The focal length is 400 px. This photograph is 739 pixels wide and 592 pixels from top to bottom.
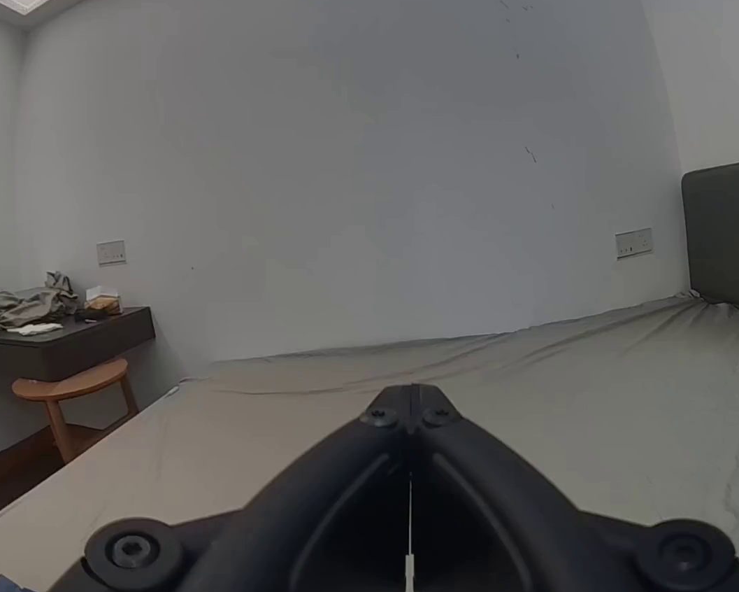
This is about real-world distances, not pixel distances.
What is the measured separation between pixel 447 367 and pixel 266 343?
723mm

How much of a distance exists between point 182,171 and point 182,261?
0.363 metres

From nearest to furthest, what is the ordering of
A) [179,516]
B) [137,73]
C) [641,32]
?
[179,516] < [641,32] < [137,73]

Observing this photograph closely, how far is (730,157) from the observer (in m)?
0.930

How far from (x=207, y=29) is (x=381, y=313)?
1385 millimetres

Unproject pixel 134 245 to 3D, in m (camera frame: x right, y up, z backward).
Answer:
(-1.024, 0.175, -1.541)

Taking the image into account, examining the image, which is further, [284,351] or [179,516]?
[284,351]

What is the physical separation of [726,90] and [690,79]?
209mm

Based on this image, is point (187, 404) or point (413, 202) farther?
point (413, 202)

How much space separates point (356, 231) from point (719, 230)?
135.1 centimetres

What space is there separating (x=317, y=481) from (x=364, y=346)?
4.714 feet

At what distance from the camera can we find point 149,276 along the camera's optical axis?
1559mm

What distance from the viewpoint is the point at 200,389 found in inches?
50.78

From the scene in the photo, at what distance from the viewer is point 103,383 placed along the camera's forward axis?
108.2cm

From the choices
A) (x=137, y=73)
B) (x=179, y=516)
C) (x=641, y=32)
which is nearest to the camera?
(x=179, y=516)

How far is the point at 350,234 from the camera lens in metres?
1.431

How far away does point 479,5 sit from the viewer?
1206mm

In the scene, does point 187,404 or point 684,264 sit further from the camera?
point 684,264

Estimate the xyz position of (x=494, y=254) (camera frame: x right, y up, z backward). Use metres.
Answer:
(0.454, 0.144, -1.389)

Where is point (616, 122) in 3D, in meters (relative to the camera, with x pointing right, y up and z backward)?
(0.968, 0.644, -1.237)

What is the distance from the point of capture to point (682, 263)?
131.0 centimetres

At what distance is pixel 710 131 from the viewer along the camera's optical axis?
0.997 metres

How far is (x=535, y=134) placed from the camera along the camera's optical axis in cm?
128.7
